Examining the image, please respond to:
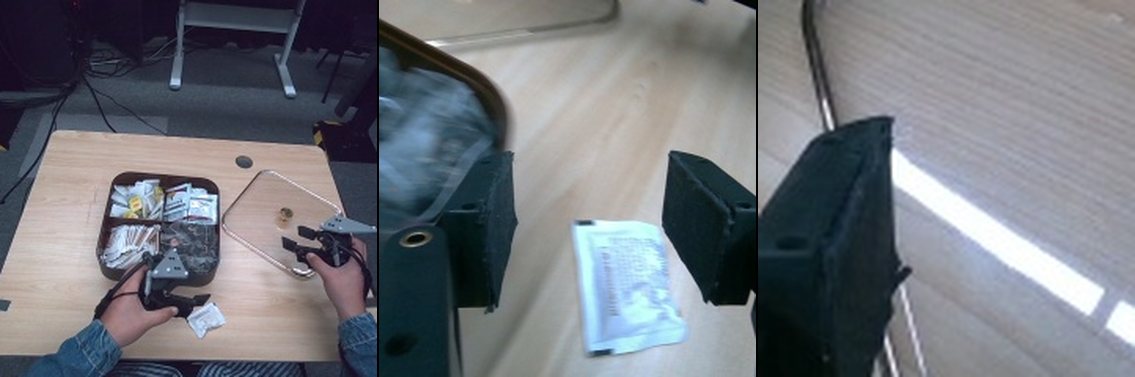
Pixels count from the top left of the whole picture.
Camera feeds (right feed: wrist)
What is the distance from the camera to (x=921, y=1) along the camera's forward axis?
0.24 meters

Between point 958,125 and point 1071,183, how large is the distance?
36mm

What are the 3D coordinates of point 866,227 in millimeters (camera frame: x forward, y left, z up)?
(81, 8, -4)

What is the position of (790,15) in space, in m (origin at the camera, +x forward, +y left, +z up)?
(0.240, 0.050, 0.056)

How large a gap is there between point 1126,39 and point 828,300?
0.17 m

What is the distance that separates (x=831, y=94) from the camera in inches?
8.61

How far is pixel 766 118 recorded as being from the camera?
217mm

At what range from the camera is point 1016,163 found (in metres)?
0.20

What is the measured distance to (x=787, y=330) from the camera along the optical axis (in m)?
0.07

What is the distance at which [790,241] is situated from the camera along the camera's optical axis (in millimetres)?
73

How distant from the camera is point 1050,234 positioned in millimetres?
183

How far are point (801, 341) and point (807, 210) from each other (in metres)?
0.01

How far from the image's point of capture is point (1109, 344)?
0.545 feet

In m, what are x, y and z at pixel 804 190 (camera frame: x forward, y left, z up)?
(0.082, 0.015, 0.000)

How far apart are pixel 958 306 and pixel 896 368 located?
0.02 m

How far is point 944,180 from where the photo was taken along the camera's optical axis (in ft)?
0.65
